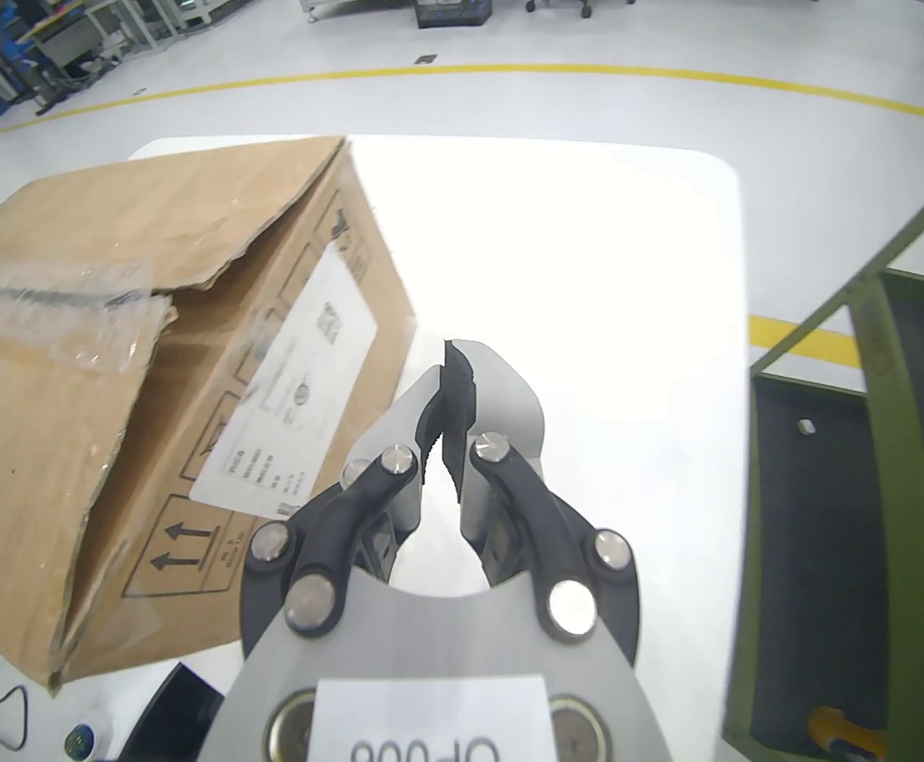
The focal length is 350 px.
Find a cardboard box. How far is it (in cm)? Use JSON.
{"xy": [152, 284], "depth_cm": 12.7}
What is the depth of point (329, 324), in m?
0.187
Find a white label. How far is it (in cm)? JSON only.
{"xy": [264, 461], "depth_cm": 15.4}
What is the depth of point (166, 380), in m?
0.124
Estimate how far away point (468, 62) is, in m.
1.812
